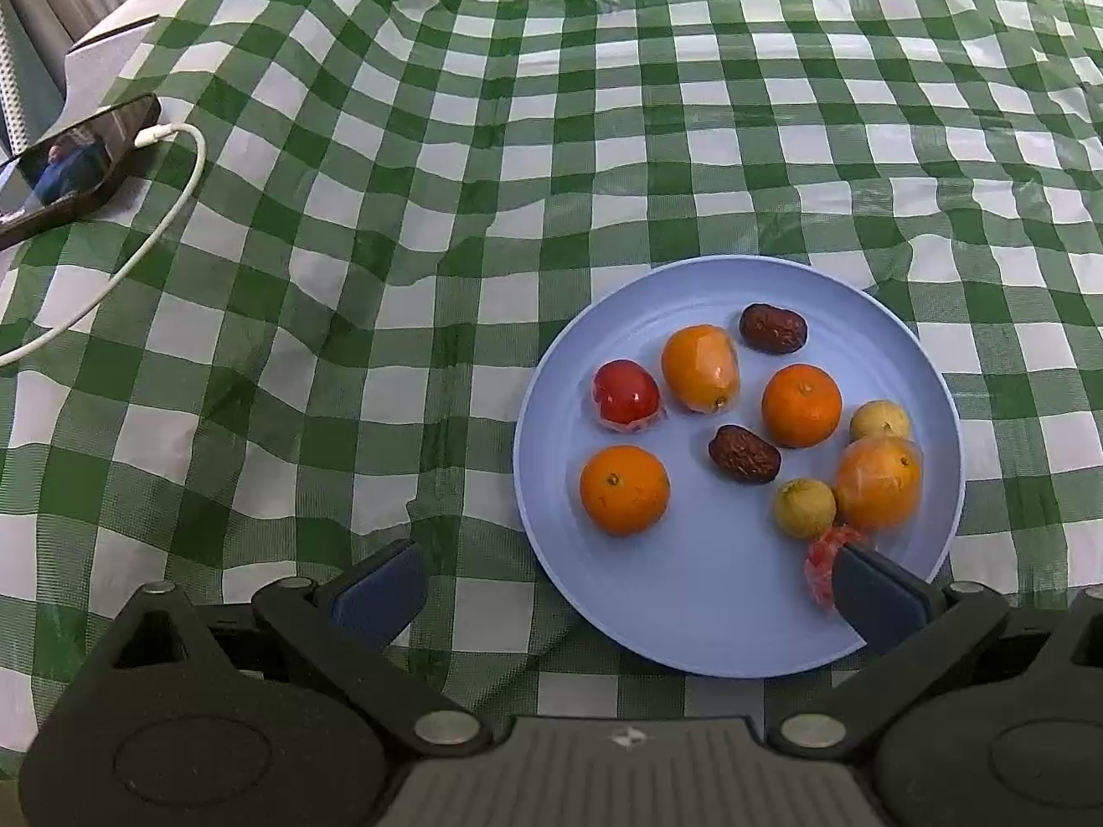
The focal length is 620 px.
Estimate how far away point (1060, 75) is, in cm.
38.1
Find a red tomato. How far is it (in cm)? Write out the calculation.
Pixel: (626, 397)
Edges: (614, 360), (637, 430)
Size in pixels = √((637 − 614)² + (430 − 360)²) = 74 px
Physical size ≈ 3.4 cm
Depth = focal length × physical size ÷ size in pixels = 620 × 3.4 ÷ 74 = 28.5 cm
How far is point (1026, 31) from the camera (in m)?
0.394
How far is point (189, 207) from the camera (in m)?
0.241
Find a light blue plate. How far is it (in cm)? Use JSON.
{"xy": [705, 594], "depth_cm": 25.2}
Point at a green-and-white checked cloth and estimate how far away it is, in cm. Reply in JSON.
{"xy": [1003, 83], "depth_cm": 39.2}
